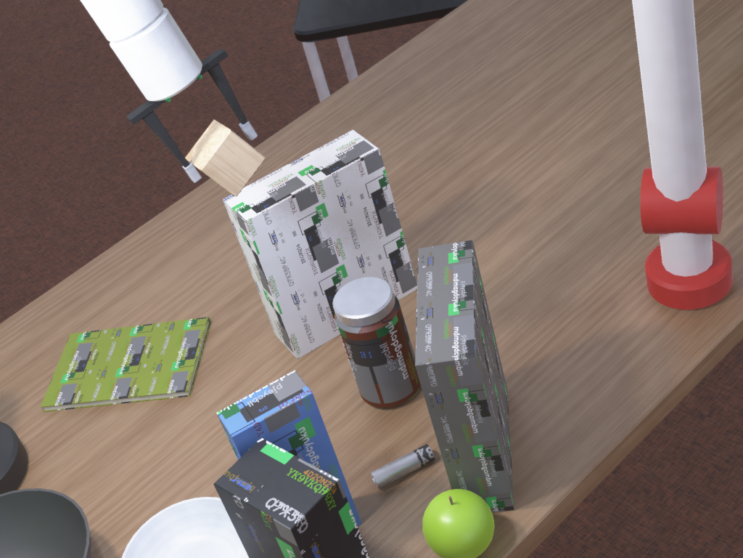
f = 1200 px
(1) Find the depth of the box @ (320, 237).
(A) 0.6 metres
(B) 1.3 metres
(C) 2.8 metres
Solution: B
(2) Which of these is closer to the viewer: the book @ (128, 365) or the jar @ (376, 341)?
(A) the book
(B) the jar
Solution: B
(3) Between the book @ (128, 365) and the jar @ (376, 341), what's the distance, in m? A rough figure will do.
Solution: 0.4 metres
(4) I'm trying to figure out if the spot at pixel (739, 64) or the spot at pixel (292, 41) is closer to the camera. Which?
(A) the spot at pixel (739, 64)
(B) the spot at pixel (292, 41)
Solution: A
(5) Of the spot at pixel (99, 148) and the spot at pixel (186, 274), which one is farther from the camera?
(A) the spot at pixel (186, 274)
(B) the spot at pixel (99, 148)
Solution: B
(6) Who's closer to the camera, the spot at pixel (655, 216) or the spot at pixel (70, 282)?
(A) the spot at pixel (655, 216)
(B) the spot at pixel (70, 282)
Solution: A
(7) What distance separates the spot at pixel (292, 41) from the spot at pixel (655, 216)?
(A) 5.6 metres
(B) 2.6 metres
(C) 3.8 metres
Solution: B
